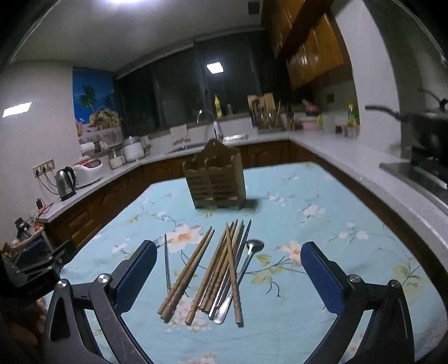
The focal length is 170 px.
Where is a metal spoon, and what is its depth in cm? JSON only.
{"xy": [255, 245], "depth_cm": 30.9}
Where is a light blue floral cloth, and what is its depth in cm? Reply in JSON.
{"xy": [299, 203], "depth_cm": 41.2}
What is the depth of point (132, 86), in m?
1.93
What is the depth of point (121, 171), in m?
1.34
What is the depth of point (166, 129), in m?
2.05
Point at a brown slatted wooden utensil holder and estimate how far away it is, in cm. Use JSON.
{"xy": [213, 173], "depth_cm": 43.7}
